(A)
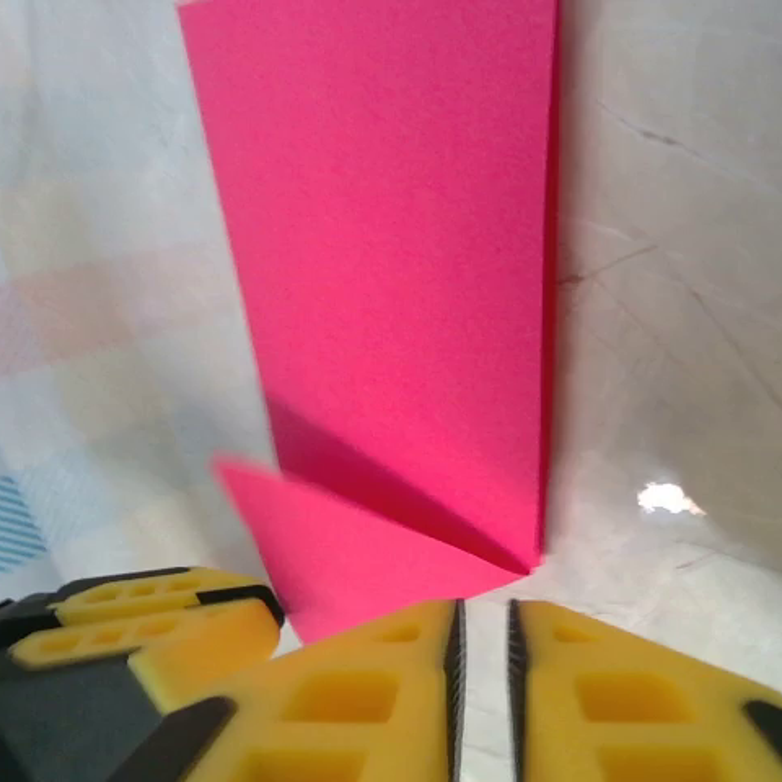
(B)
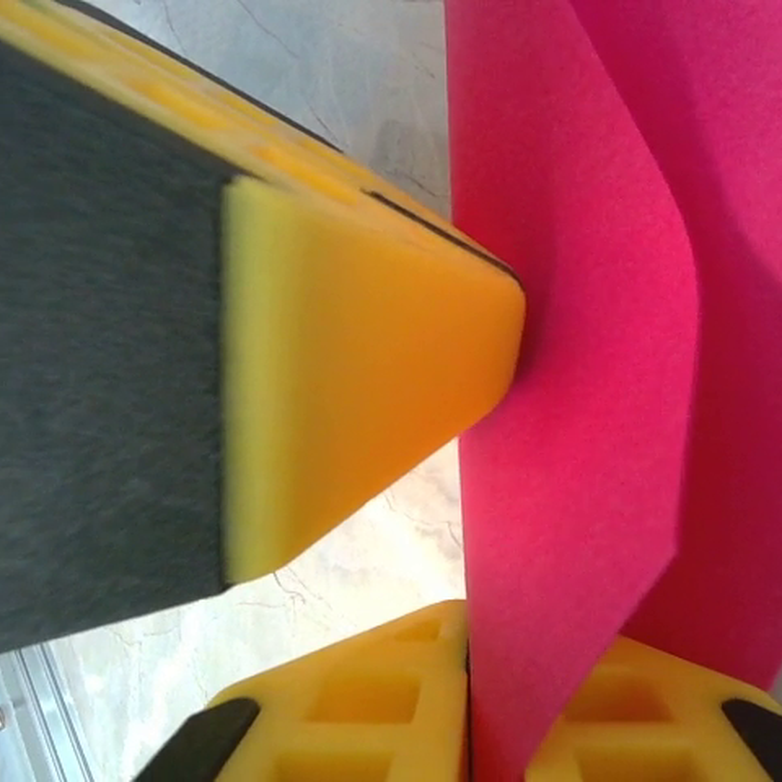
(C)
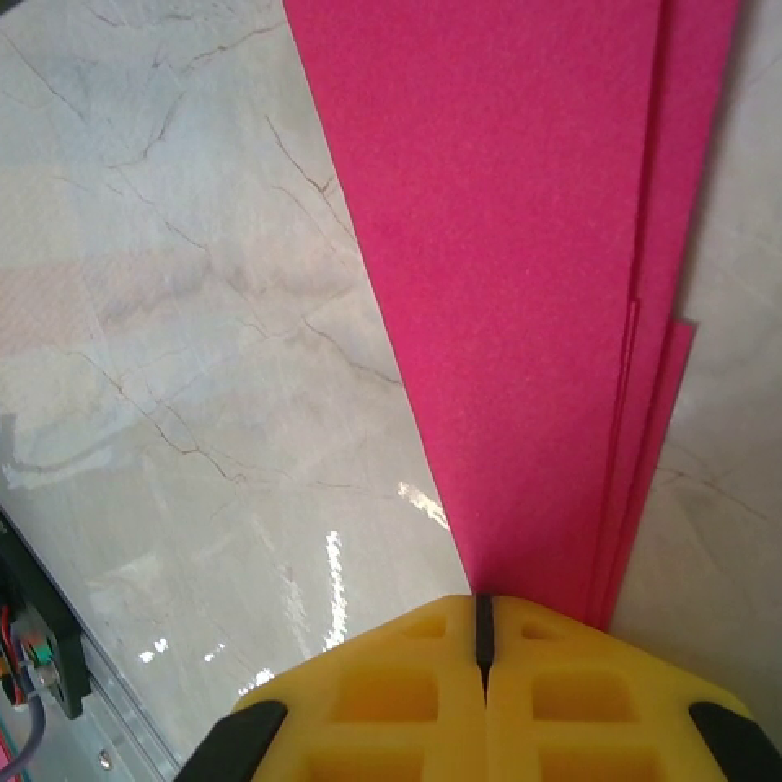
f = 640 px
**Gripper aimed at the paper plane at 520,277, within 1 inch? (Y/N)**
N

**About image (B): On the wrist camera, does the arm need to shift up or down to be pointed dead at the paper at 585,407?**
up

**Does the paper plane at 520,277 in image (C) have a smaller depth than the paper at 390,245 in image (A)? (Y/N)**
Y

